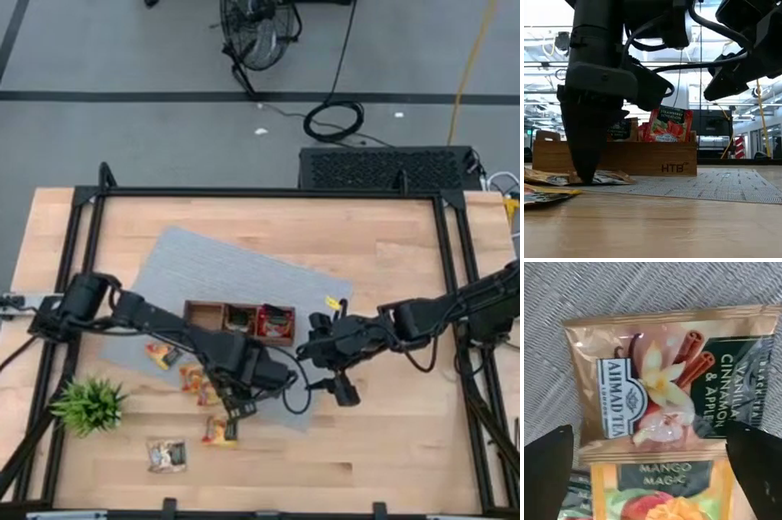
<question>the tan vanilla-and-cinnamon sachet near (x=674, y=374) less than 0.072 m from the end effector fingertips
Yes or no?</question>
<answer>yes</answer>
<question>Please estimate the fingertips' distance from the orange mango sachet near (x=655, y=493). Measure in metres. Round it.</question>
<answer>0.03 m</answer>
